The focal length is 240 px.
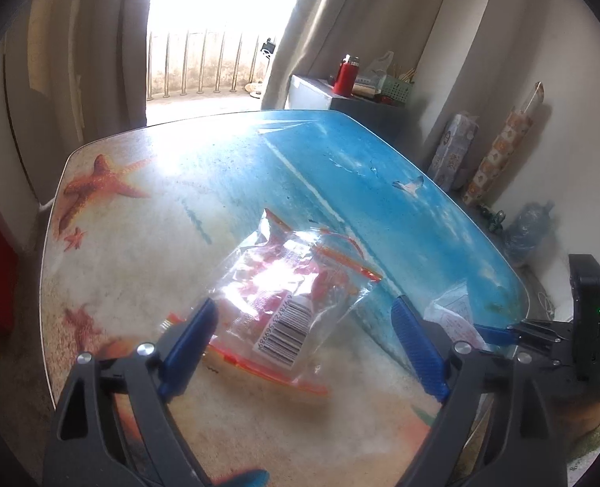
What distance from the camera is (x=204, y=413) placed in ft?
0.413

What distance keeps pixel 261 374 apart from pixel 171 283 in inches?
4.07

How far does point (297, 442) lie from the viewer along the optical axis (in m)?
0.126

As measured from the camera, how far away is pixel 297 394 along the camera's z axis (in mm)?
149

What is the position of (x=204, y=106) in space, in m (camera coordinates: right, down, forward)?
(-0.710, -1.006, 1.497)

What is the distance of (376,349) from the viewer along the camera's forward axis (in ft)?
0.599

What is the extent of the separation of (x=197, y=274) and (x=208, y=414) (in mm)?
113

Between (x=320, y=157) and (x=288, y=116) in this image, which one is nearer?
(x=320, y=157)

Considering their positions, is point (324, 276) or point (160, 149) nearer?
point (324, 276)

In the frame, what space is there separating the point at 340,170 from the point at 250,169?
0.131 meters

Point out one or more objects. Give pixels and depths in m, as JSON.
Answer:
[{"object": "red-printed snack bag", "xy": [300, 296], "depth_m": 0.158}]

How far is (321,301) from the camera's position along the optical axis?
166 mm

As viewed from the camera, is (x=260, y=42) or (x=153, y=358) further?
(x=260, y=42)

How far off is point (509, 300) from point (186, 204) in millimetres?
448

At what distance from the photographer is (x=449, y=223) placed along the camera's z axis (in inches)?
12.98

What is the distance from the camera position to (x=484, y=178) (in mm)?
1247

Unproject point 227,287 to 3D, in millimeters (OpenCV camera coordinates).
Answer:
(-54, 33, 175)

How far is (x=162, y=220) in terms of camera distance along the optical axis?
217 millimetres
